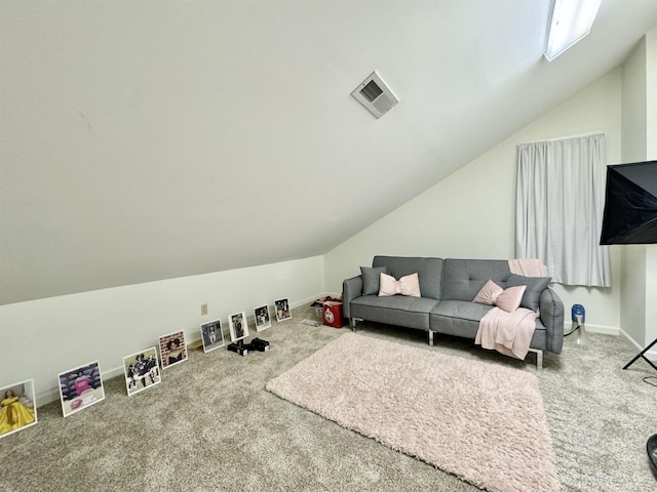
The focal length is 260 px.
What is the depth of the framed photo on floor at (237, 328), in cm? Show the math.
Edges: (236, 313), (240, 340)
True size ≈ 30.4 cm
Apparent size = sqrt((240 - 236)^2 + (340 - 313)^2) = 27 px
Distance = focal length * true size / apparent size = 260 * 30.4 / 27 = 292.7 cm
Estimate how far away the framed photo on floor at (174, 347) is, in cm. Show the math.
Edges: (169, 333), (175, 364)
True size ≈ 28.6 cm
Apparent size = sqrt((175 - 169)^2 + (364 - 333)^2) = 32 px
Distance = focal length * true size / apparent size = 260 * 28.6 / 32 = 232.4 cm
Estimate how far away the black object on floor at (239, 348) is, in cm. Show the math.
Edges: (227, 348), (248, 348)
True size ≈ 21.0 cm
Apparent size = 248 - 227 = 21 px
Distance = focal length * true size / apparent size = 260 * 21.0 / 21 = 260.0 cm
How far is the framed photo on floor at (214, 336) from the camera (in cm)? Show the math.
Edges: (209, 321), (214, 349)
True size ≈ 29.6 cm
Apparent size = sqrt((214 - 209)^2 + (349 - 321)^2) = 28 px
Distance = focal length * true size / apparent size = 260 * 29.6 / 28 = 274.9 cm
